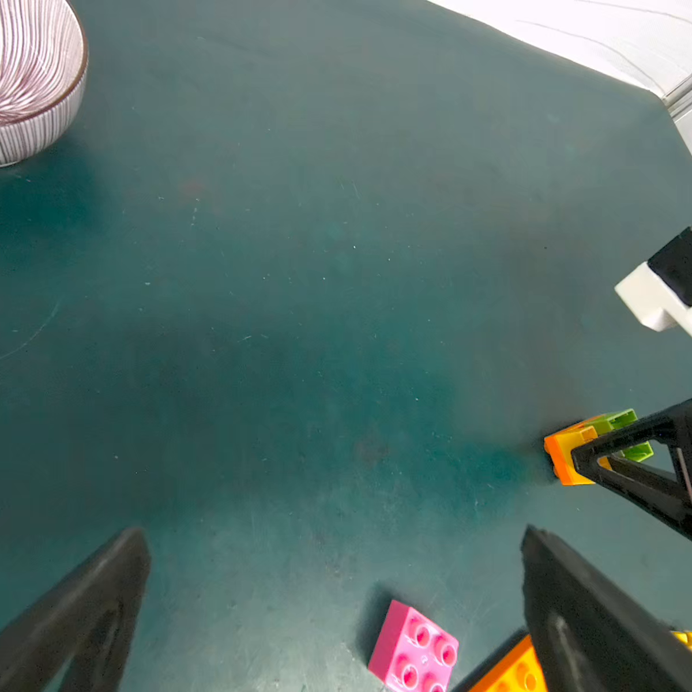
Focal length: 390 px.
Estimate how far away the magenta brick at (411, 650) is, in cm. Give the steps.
True span ~ 3.8 cm
Edges: (377, 638), (454, 665)
Span in the image = sqrt((454 - 377)**2 + (665 - 638)**2) = 82 px
Distance = focal length * true span / span in the image = 390 * 3.8 / 82 = 18.1 cm
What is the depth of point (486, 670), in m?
0.21
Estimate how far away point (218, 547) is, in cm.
18.2
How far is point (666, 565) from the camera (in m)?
0.28
